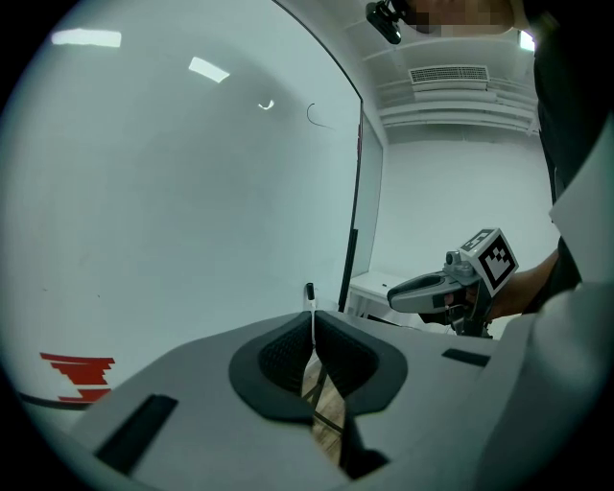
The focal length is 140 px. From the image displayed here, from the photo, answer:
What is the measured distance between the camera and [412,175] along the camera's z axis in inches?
59.13

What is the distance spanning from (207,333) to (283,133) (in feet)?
1.154

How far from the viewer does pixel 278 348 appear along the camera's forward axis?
2.60 inches

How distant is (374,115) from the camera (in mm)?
1277

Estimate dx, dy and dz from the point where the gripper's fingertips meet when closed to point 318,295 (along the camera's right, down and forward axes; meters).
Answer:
(0.017, 0.090, 0.274)

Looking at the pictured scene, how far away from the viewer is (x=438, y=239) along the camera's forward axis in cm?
134.4

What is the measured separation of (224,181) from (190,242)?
0.090 m

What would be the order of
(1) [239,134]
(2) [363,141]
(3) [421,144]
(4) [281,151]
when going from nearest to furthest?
(1) [239,134]
(4) [281,151]
(2) [363,141]
(3) [421,144]

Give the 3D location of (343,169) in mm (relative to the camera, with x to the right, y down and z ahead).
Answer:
(104, -223, 398)

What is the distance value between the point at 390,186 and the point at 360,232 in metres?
0.906

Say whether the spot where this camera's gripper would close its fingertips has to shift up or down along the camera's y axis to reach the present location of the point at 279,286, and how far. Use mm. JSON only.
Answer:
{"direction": "down", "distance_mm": 29}

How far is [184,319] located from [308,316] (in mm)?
179

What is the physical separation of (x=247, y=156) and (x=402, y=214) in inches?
72.79

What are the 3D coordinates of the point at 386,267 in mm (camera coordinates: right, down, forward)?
(944, 285, 1637)

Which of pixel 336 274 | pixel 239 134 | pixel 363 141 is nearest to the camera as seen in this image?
pixel 239 134

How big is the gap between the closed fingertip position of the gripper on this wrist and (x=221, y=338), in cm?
7.3

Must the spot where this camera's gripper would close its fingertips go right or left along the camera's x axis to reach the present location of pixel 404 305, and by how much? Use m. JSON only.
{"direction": "right", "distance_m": 0.129}

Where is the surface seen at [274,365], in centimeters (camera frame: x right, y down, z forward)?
(-1.8, 6.3, 6.1)

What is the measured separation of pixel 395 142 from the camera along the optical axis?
159.0cm

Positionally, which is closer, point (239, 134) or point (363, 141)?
point (239, 134)

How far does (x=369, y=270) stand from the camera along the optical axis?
1.684m

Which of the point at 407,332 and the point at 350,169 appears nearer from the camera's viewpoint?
the point at 407,332

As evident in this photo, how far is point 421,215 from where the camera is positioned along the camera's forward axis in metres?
1.446

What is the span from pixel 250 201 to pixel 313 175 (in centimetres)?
16.3

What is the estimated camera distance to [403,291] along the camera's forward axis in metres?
0.207

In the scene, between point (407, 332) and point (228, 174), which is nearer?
point (407, 332)

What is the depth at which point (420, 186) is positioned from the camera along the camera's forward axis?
1449mm
